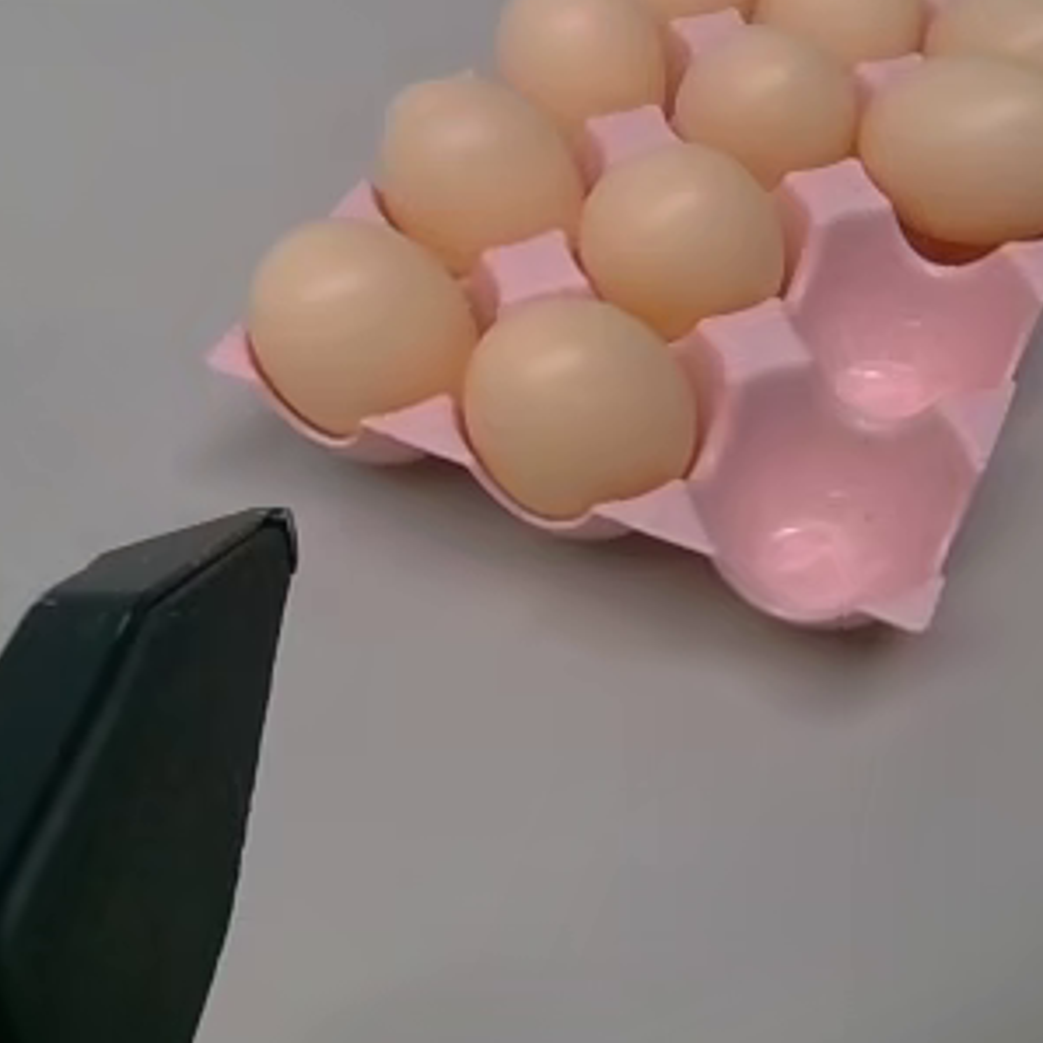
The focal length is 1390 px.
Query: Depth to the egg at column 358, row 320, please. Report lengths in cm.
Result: The camera is 23.4 centimeters from the egg at column 358, row 320.
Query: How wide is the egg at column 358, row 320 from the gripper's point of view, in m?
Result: Something like 0.037 meters.
